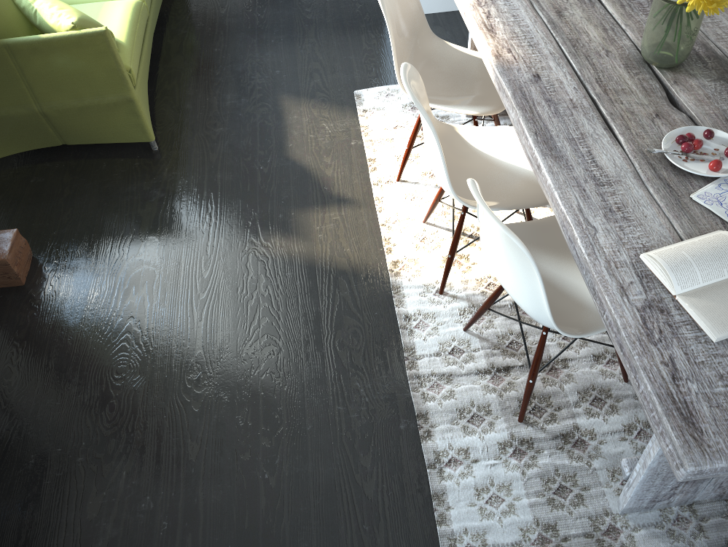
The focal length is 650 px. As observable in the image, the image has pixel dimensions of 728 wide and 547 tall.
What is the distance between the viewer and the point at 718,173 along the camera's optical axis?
158 cm

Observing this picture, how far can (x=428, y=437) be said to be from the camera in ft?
6.61

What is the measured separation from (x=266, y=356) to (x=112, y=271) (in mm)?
791

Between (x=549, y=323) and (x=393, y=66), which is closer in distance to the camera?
(x=549, y=323)

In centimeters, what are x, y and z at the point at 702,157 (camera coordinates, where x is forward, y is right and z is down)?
(162, 85, -29)

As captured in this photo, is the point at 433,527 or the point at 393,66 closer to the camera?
the point at 433,527

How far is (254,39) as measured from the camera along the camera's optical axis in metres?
3.78

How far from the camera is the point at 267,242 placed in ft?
8.68

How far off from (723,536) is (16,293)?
2.55 m

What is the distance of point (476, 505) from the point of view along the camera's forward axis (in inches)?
73.4

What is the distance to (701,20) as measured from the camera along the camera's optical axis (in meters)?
1.81

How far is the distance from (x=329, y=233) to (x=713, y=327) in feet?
5.37

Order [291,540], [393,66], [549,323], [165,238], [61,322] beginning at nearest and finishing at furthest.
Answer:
[549,323] < [291,540] < [61,322] < [165,238] < [393,66]

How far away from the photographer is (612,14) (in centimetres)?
217

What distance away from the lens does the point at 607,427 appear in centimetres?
201

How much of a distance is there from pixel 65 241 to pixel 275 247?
904mm

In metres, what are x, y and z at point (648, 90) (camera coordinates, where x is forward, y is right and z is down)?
(1.86, 0.82, -0.53)

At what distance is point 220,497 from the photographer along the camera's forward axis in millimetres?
1933

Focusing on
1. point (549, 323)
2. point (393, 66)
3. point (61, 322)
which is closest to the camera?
point (549, 323)

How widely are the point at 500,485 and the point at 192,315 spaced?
4.10 feet

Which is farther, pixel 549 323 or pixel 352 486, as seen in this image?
pixel 352 486

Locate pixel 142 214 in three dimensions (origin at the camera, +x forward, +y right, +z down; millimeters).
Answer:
(2806, -961, -258)

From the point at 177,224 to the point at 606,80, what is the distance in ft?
5.79
